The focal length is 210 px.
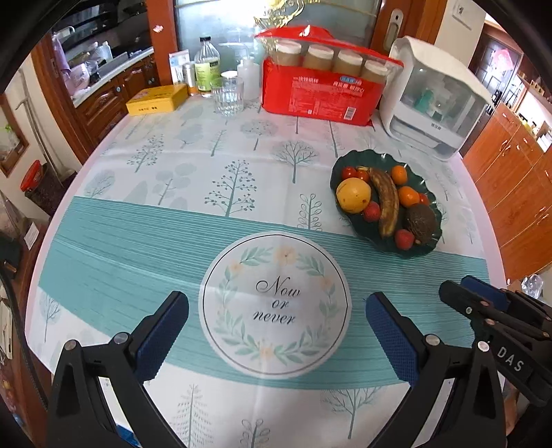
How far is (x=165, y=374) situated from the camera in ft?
0.676

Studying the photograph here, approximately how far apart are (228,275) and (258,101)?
0.480 meters

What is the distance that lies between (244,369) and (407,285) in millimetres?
273

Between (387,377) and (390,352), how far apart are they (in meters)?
0.233

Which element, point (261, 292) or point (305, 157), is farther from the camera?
point (305, 157)

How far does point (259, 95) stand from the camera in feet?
1.718

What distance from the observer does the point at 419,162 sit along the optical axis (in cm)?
44.1

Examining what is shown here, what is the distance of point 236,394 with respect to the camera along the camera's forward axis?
0.205 metres

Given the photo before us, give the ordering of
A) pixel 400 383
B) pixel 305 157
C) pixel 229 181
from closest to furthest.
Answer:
pixel 400 383
pixel 229 181
pixel 305 157

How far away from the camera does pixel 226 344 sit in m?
0.237

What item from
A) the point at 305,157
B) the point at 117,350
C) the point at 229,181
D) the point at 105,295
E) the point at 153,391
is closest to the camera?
the point at 117,350

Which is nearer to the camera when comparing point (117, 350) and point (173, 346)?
point (117, 350)

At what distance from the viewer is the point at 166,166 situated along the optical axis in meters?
0.369

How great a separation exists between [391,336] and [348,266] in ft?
0.744

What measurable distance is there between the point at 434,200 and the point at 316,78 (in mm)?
360

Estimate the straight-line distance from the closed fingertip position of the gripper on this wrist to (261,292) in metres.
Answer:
0.149

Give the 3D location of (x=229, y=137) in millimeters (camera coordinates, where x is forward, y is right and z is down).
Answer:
(418, -99, -207)

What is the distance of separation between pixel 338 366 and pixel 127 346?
256 mm

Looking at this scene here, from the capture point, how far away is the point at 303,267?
11.53 inches

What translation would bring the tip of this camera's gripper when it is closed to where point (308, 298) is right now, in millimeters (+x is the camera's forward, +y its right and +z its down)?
(142, 45, 53)

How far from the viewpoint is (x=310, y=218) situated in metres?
0.332

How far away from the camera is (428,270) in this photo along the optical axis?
0.300 meters

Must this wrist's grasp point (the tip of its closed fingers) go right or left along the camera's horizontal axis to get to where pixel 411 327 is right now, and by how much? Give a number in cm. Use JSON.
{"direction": "right", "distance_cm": 5.9}

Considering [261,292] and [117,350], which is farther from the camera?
[261,292]

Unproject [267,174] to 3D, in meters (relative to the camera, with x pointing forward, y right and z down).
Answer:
(0.371, -0.014, -0.106)

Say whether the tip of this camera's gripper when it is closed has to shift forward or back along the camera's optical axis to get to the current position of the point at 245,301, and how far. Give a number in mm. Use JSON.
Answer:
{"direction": "forward", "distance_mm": 135}

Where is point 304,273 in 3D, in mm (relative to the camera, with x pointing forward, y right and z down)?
(289, 41, 55)
